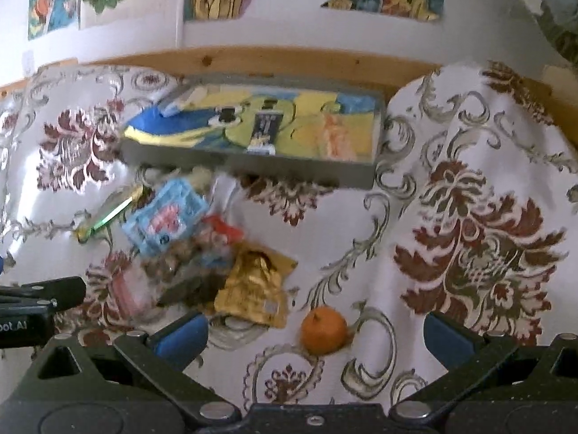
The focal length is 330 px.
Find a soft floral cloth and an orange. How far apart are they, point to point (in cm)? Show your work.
Soft floral cloth: at (484, 222), depth ≈ 26.4 cm
Orange: at (323, 335), depth ≈ 24.1 cm
Difference across the image ≈ 16.5 cm
Depth difference = 26.4 − 24.1 = 2.3 cm
Straight-line distance = √(difference across the image² + depth difference²) = √(16.5² + 2.3²) = 16.7 cm
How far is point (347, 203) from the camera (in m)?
0.36
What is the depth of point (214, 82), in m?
0.57
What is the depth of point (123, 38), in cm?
58.2
